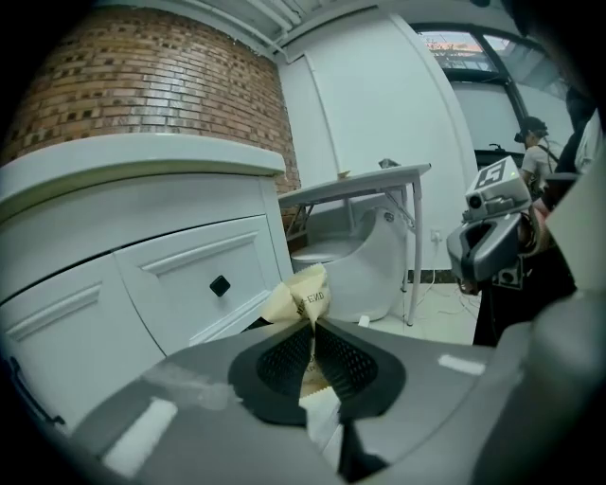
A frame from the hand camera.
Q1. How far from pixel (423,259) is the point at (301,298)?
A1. 1093 mm

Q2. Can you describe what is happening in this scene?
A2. A gripper's dark jaws are holding a crumpled, pale yellow item in a room with a white cabinet and a brick wall. A white table and chair stand further back, and another gripper-like device is on the right. A person wearing a dark cap is in the background near the windows.

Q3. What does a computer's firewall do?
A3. It monitors network traffic and blocks connections that break its security rules.

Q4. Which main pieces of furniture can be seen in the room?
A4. A white cabinet, a table and a chair.

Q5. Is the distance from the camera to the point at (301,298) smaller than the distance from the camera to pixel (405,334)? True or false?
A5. True

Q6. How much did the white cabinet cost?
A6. Can't tell from the photo.

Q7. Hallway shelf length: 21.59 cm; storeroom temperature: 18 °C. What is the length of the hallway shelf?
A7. The hallway shelf is 21.59 cm long.

